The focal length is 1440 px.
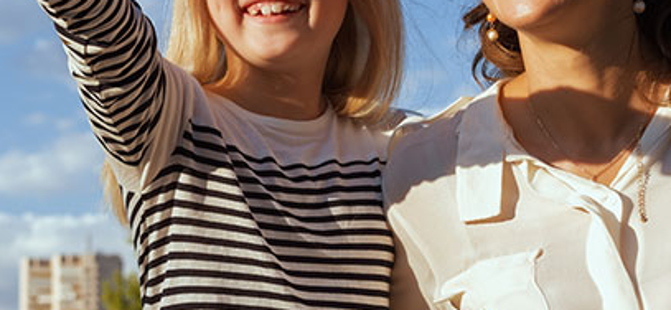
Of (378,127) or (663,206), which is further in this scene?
(378,127)

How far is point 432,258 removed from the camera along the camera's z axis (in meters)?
3.30

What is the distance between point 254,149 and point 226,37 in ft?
1.05

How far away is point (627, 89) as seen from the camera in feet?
11.0

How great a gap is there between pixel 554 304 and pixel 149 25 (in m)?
1.05

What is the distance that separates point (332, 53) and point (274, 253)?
0.82 m

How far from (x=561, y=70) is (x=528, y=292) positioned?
62 centimetres

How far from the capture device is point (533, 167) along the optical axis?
314 cm

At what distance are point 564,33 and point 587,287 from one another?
2.03 ft

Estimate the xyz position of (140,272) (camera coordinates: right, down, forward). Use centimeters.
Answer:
(-47, 28, 350)

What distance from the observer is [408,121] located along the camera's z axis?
3.63 metres

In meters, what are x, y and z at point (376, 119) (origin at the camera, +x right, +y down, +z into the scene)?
(0.11, -0.10, 3.86)

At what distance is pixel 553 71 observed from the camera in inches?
132

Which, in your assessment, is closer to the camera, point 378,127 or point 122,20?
point 122,20

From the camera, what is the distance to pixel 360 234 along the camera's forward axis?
136 inches

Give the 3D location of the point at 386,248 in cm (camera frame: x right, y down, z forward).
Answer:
(12, 22, 348)

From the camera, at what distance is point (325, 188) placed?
137 inches

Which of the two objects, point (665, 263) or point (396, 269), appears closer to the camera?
point (665, 263)

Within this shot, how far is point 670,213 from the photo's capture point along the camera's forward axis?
2984mm

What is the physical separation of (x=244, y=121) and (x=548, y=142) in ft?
2.46

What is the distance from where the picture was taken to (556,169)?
3117 millimetres
